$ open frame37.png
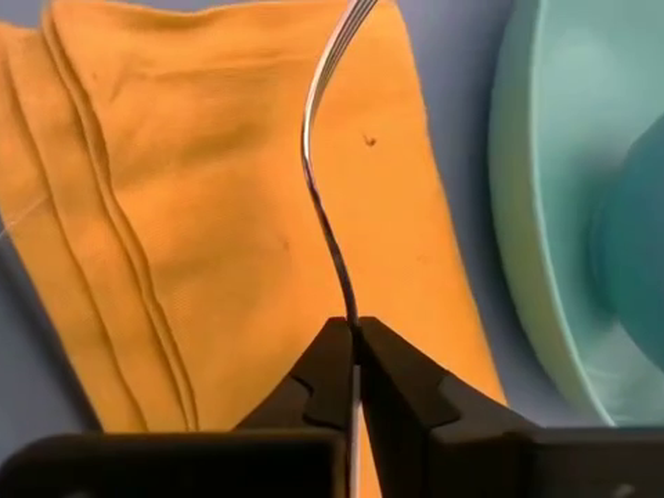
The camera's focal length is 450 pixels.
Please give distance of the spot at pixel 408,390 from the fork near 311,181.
Approximately 0.074 meters.

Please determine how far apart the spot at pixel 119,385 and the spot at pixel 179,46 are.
It's about 0.080 meters.

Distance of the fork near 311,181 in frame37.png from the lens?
I'd estimate 0.128 meters.

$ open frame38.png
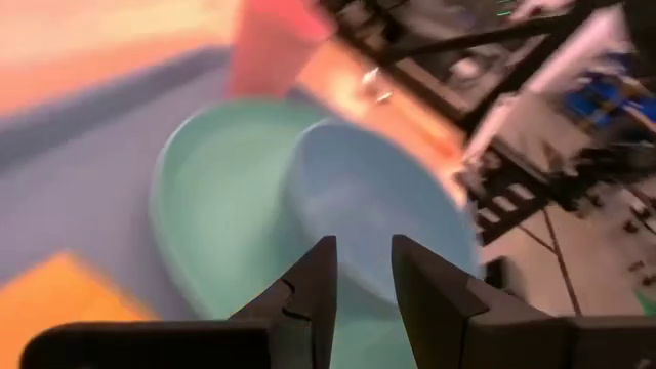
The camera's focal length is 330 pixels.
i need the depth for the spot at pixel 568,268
About 2.556 meters from the camera.

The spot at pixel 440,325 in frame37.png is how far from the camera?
0.161 meters or so.

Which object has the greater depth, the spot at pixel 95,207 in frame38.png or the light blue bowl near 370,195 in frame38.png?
Farther: the light blue bowl near 370,195 in frame38.png

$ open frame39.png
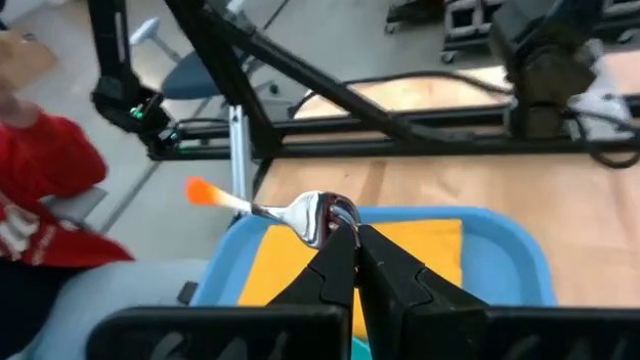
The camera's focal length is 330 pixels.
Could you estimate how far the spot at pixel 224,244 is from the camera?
0.414 meters.

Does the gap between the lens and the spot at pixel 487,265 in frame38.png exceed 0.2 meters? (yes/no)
yes

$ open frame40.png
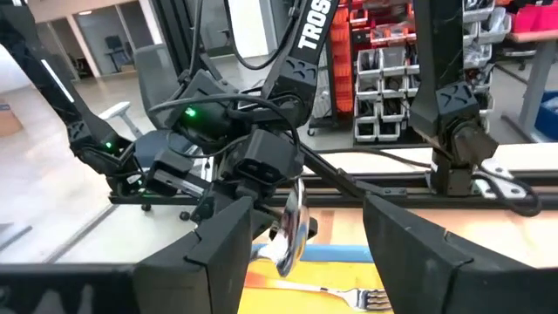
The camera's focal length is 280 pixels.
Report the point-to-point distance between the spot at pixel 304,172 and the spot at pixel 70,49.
That's roughly 5.616 meters.

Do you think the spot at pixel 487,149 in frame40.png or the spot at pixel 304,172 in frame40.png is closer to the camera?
The spot at pixel 487,149 in frame40.png is nearer the lens.

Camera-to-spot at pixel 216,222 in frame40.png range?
That's 0.080 meters.

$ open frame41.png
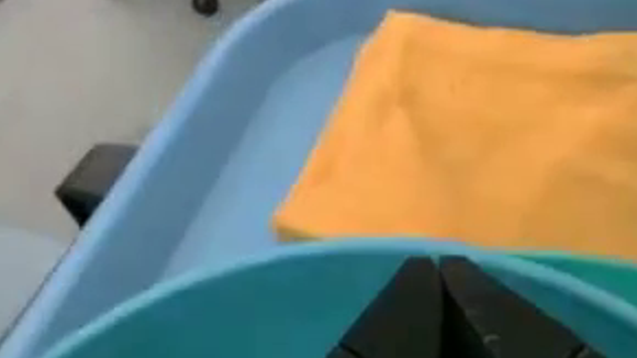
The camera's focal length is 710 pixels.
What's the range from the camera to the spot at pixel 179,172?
Depth: 0.252 meters.

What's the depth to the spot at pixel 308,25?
That's 0.297 meters.

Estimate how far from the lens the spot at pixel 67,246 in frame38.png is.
The spot at pixel 67,246 in frame38.png sits about 0.185 meters away.

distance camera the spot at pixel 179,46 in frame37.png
Estimated at 0.103 meters.

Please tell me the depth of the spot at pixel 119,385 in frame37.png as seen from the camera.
Close to 0.098 meters.

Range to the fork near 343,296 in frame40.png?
Estimated at 0.307 meters.

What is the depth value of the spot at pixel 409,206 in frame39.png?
The camera is 0.364 meters from the spot at pixel 409,206 in frame39.png.

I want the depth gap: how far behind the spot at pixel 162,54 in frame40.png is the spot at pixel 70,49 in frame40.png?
2.641 meters more distance.

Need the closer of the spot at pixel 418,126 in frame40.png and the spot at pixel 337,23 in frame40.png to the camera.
I'd say the spot at pixel 418,126 in frame40.png.

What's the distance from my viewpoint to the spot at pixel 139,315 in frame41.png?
The camera is 0.137 meters from the spot at pixel 139,315 in frame41.png.

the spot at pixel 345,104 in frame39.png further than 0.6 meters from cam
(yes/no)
no

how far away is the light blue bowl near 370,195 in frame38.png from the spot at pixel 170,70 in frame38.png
Roughly 0.216 meters in a straight line.

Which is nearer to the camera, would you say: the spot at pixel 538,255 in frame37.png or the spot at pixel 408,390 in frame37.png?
Looks like the spot at pixel 408,390 in frame37.png.

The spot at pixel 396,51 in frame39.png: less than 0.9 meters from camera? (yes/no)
no

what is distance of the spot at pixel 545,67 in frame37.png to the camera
Around 0.209 meters.

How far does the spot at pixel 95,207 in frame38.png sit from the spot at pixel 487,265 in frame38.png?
Straight line: 0.334 meters.

